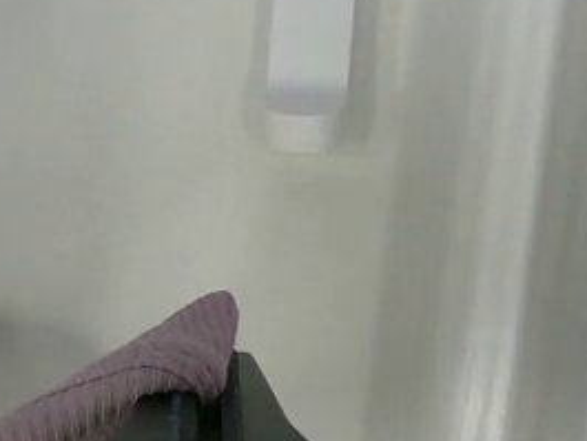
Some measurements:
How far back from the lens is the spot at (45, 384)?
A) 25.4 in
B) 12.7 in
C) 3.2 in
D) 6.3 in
B
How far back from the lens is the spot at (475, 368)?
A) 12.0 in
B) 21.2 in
A
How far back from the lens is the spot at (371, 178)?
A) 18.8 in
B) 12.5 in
B
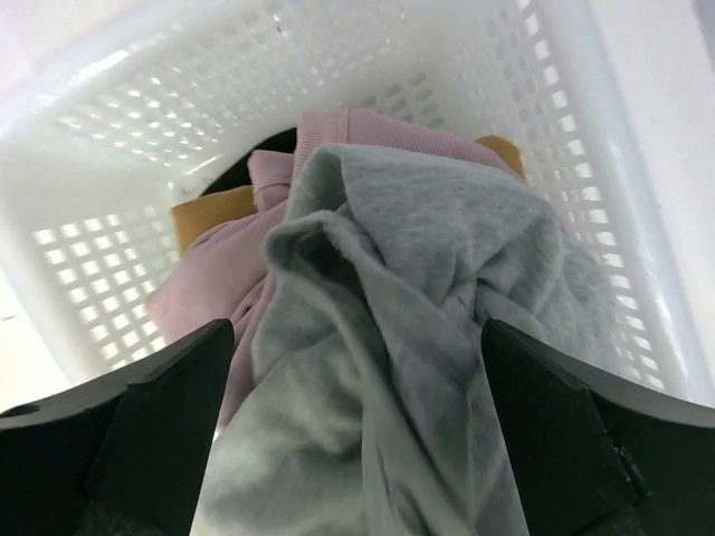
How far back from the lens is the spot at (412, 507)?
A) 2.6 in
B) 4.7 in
B
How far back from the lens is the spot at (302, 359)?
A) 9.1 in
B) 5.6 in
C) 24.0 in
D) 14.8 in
B
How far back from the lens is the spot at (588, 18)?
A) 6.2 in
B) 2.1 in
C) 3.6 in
A
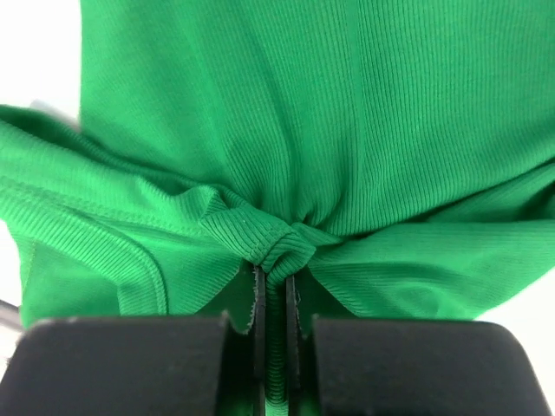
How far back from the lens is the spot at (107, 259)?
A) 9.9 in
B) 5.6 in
B
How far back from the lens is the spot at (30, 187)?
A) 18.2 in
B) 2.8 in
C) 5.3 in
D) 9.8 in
C
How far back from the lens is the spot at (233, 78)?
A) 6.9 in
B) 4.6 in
B
